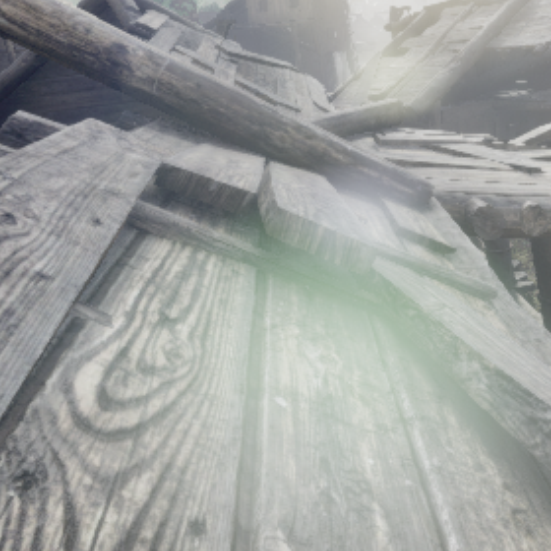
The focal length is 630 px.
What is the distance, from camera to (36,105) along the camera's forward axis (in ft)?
45.7

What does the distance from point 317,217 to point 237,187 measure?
1.71 feet

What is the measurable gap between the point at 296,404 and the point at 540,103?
50.9 feet

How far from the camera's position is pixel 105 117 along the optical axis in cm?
1401

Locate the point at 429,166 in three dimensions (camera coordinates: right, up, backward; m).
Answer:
(1.68, 1.19, -6.58)

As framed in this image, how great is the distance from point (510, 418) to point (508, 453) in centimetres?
14

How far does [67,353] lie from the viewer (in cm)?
153

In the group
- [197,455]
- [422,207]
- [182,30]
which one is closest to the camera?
[197,455]

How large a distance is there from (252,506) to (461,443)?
2.62 feet

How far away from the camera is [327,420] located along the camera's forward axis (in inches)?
67.3

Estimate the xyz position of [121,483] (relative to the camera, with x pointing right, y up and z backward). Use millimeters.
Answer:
(-252, -339, -1256)

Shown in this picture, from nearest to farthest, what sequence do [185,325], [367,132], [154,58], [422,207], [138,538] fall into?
[138,538]
[185,325]
[154,58]
[422,207]
[367,132]

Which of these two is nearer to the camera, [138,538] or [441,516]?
[138,538]

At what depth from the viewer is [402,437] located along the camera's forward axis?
178 cm

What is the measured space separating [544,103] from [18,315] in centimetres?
1587

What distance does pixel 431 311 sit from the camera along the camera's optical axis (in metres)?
2.36

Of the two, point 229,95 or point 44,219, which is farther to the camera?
point 229,95

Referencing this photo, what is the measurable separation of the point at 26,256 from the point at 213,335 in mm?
519

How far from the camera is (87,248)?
6.05 ft

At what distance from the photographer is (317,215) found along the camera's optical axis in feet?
8.55

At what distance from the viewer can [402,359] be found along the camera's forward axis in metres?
2.26

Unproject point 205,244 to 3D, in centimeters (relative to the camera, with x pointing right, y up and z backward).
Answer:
(-25, 13, -245)

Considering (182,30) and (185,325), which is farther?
(182,30)
